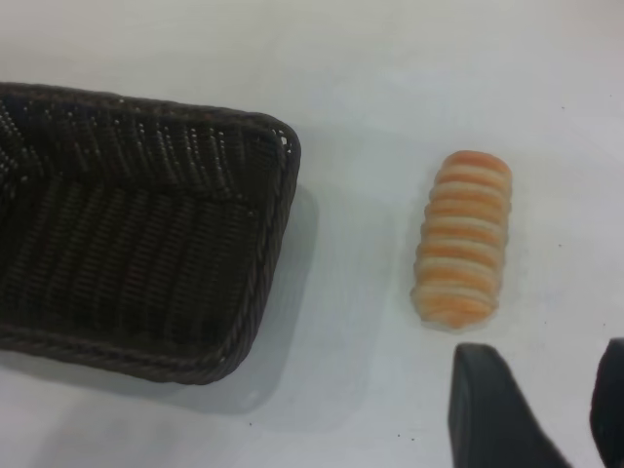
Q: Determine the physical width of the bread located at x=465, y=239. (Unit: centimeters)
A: 6.2 centimeters.
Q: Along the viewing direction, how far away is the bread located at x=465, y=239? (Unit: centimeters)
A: 43.6 centimeters.
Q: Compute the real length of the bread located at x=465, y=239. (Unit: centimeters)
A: 14.4 centimeters.
